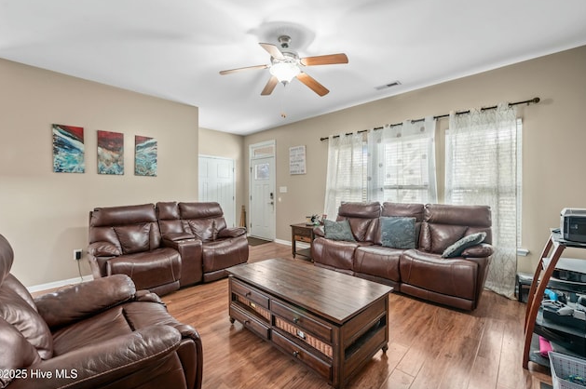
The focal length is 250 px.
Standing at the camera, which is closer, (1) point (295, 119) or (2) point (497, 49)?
(2) point (497, 49)

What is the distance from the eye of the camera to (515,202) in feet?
9.52

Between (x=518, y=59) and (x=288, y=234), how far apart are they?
446 cm

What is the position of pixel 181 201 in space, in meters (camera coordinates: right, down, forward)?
(-1.97, 0.12, 4.45)

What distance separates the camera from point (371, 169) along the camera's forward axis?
4080mm

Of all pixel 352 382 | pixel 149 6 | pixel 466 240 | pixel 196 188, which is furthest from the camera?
pixel 196 188

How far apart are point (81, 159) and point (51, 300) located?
8.49ft

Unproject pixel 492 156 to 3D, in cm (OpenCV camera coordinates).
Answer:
(238, -45, 304)

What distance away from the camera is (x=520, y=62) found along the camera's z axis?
2914 millimetres

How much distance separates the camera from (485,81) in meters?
3.15

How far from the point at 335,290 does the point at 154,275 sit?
2105 millimetres

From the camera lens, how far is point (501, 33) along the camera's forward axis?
2.40 meters

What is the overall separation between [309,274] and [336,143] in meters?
2.90

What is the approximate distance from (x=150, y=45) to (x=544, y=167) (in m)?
4.40

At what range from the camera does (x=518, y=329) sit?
2178 mm

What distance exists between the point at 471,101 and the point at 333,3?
2354 mm

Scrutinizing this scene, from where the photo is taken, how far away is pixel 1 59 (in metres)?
2.87

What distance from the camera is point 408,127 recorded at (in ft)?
12.1

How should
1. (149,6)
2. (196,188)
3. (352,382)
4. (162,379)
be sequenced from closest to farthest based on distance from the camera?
(162,379)
(352,382)
(149,6)
(196,188)

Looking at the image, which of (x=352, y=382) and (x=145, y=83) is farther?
(x=145, y=83)

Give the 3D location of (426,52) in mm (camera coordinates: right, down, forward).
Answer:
(1428, -1524, 2714)

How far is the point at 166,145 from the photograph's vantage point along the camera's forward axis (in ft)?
13.9
